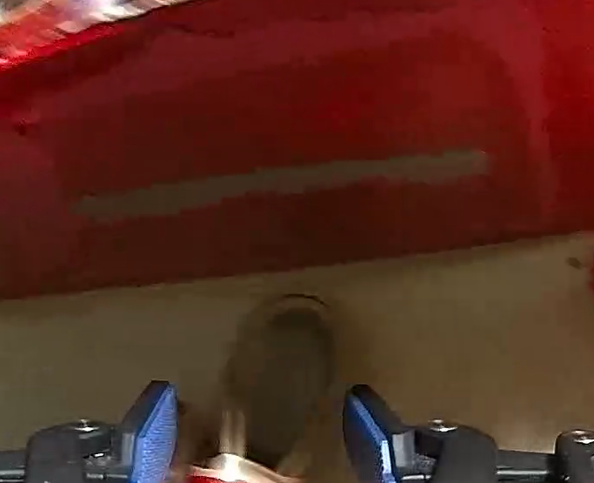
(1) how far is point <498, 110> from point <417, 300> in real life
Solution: About 8.6 cm apart.
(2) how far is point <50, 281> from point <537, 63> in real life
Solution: About 19.7 cm apart.
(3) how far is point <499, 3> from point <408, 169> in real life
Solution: About 6.2 cm apart.
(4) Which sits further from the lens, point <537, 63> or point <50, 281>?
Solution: The more distant is point <50, 281>.
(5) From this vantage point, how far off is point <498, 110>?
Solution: Estimated at 15.0 cm.
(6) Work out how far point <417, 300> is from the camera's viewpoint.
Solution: 21.8 cm from the camera.
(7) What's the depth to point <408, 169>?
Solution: Roughly 17.4 cm from the viewpoint.
